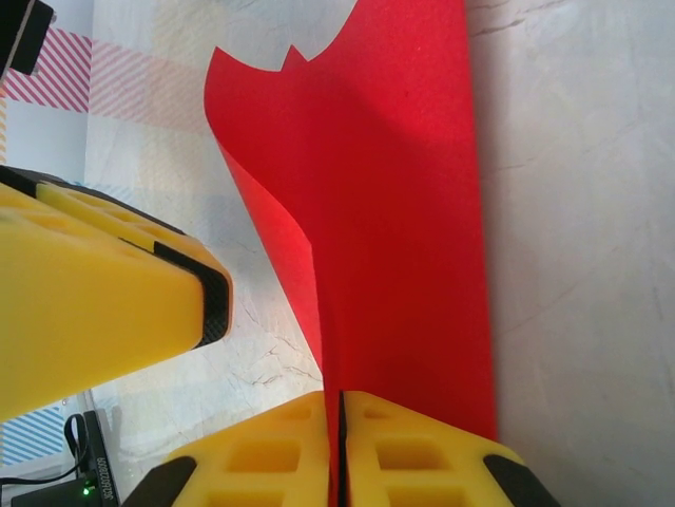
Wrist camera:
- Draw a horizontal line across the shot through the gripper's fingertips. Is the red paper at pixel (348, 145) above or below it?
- Above.
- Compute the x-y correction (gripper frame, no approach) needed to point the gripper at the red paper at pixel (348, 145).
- 0.1 inches right, then 2.0 inches up.
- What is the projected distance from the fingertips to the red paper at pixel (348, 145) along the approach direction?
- ~1.4 inches.
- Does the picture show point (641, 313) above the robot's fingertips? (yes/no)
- Yes.
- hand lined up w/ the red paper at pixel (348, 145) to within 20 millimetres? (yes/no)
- No.
